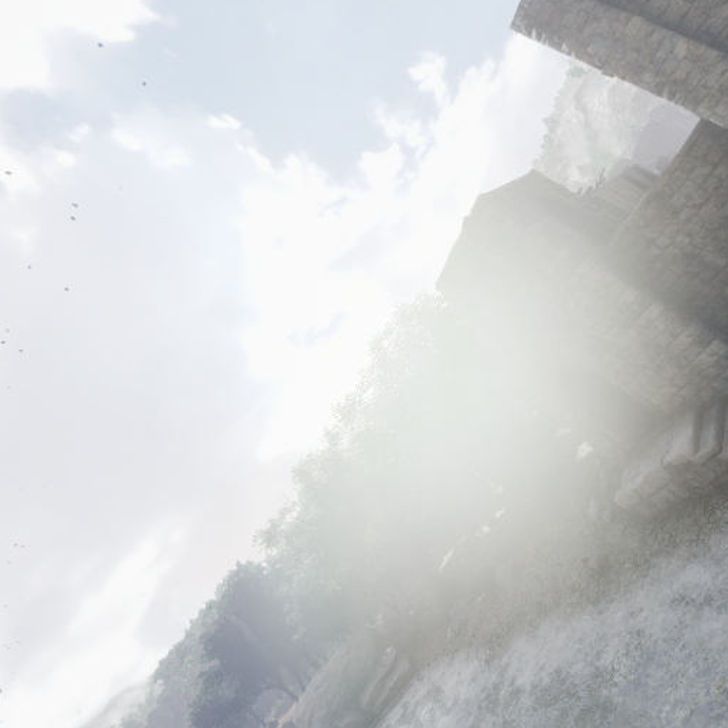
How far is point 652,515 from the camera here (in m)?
14.8

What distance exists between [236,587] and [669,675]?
3935cm

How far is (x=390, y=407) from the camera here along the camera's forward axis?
74.6 ft

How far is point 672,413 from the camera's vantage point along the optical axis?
597 inches

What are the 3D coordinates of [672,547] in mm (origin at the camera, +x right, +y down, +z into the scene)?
(9284, 5441, 13618)

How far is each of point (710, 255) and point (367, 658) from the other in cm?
2971

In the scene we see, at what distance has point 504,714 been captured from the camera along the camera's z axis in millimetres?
16743

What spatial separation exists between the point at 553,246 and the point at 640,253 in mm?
2788

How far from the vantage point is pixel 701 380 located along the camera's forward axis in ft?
46.4

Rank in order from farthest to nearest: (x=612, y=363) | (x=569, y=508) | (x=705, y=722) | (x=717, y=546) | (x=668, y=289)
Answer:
(x=569, y=508)
(x=612, y=363)
(x=668, y=289)
(x=717, y=546)
(x=705, y=722)

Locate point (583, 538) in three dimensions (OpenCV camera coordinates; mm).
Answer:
(8731, 6829, 18128)

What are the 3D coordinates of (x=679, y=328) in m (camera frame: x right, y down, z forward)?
(9.91, -1.13, 13.81)

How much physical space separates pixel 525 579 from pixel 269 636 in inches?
1109

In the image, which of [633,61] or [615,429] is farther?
[615,429]

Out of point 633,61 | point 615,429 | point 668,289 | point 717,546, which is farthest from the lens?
point 615,429

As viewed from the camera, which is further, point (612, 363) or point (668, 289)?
point (612, 363)

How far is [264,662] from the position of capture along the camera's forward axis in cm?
3917

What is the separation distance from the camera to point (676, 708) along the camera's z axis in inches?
421

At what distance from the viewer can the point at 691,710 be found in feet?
33.9

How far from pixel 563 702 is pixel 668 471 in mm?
7671

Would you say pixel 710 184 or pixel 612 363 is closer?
pixel 710 184

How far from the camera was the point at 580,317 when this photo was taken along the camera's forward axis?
611 inches

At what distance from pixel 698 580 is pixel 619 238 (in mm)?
10222
